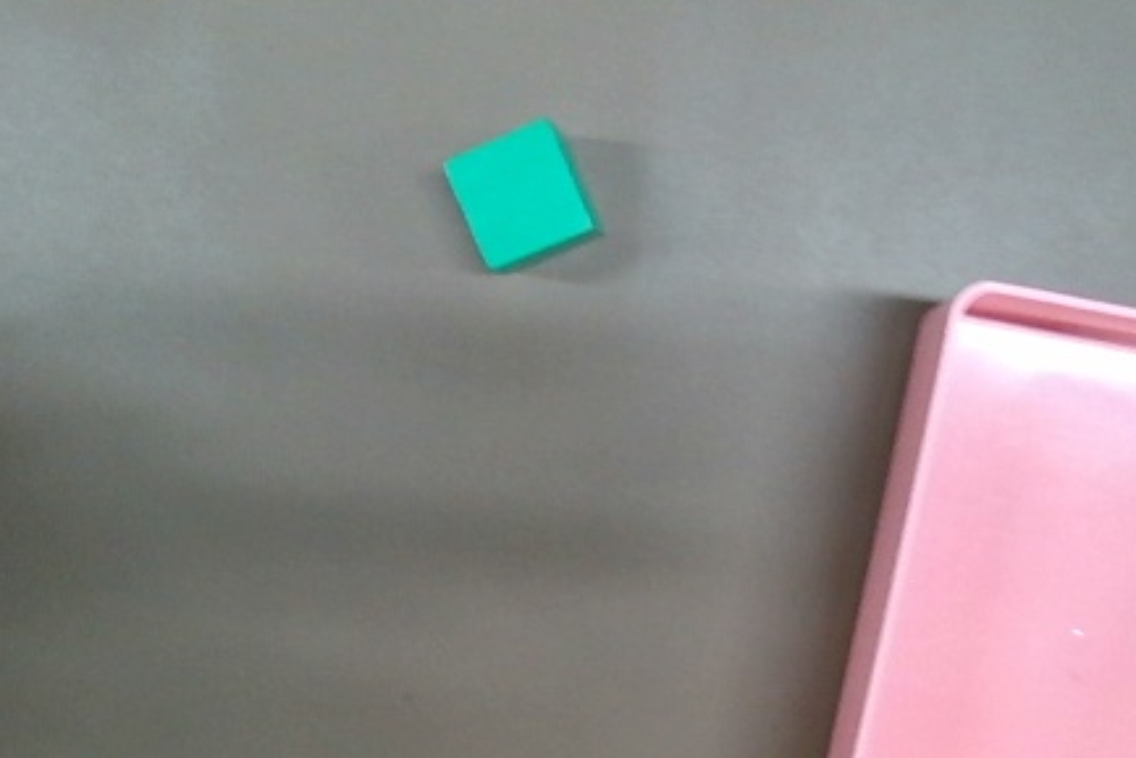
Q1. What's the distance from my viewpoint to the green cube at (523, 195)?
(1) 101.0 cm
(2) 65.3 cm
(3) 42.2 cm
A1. (3)

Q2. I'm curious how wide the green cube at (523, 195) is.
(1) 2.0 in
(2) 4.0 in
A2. (1)

